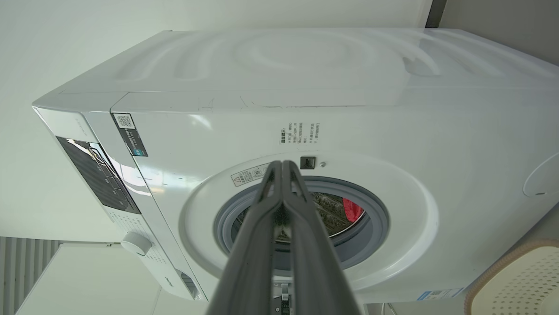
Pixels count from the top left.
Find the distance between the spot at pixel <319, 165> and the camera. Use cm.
34.5 cm.
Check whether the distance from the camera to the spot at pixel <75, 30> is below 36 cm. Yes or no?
No.
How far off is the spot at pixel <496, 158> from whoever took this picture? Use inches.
12.5 in.
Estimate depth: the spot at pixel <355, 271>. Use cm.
56.1 cm.
